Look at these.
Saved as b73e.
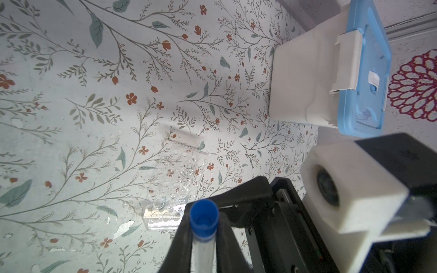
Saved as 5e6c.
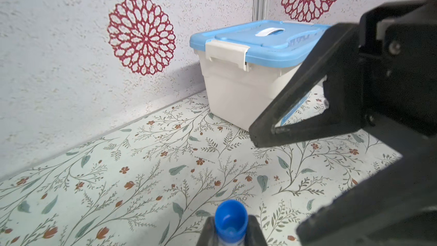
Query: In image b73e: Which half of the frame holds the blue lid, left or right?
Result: right
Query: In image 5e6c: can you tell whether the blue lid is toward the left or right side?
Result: right
